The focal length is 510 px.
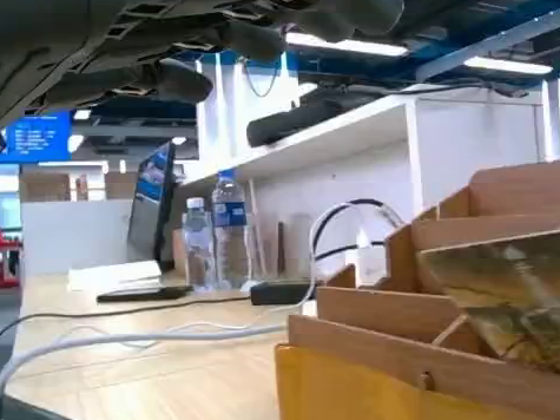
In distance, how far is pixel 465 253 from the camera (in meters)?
0.14

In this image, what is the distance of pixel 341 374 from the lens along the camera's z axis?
0.24 meters

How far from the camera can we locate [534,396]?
0.504 ft

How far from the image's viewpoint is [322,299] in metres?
0.28

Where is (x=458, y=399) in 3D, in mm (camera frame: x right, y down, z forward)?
(64, 68, 179)

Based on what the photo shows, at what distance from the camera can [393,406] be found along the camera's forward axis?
0.21 m

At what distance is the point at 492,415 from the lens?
16.7cm

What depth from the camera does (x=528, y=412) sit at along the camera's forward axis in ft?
0.51

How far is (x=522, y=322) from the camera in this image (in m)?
0.15

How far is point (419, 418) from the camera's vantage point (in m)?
0.20
